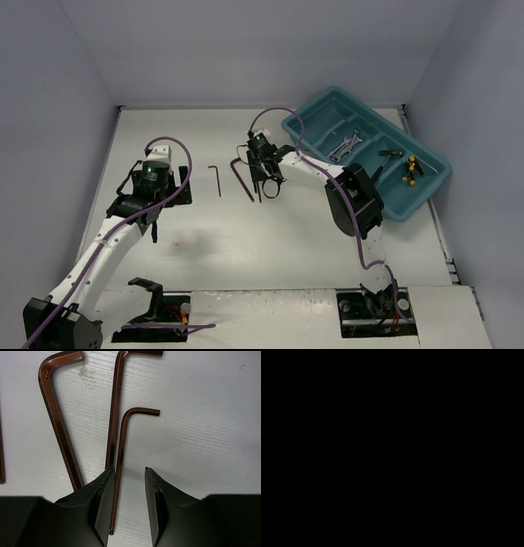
**What distance is the short hex key near x=118, y=457 from the robot's fingertips?
a) 22 millimetres
b) 46 millimetres
c) 95 millimetres
d) 199 millimetres**
a

